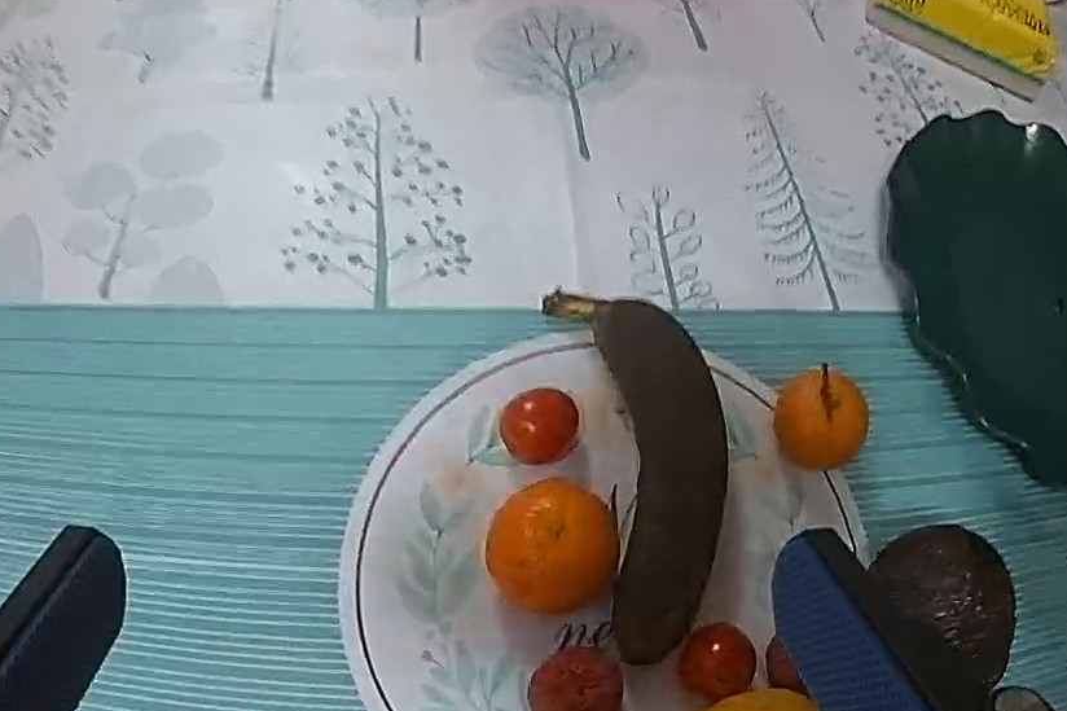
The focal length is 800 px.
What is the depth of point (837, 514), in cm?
28.0
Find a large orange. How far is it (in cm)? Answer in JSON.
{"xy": [549, 545], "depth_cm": 24.4}
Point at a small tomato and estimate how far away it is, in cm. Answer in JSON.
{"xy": [539, 422], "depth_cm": 28.2}
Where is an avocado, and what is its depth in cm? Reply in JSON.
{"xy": [948, 587], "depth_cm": 21.3}
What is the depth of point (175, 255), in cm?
34.7
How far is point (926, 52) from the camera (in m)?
0.439
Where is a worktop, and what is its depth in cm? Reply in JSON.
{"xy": [213, 57], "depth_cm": 42.3}
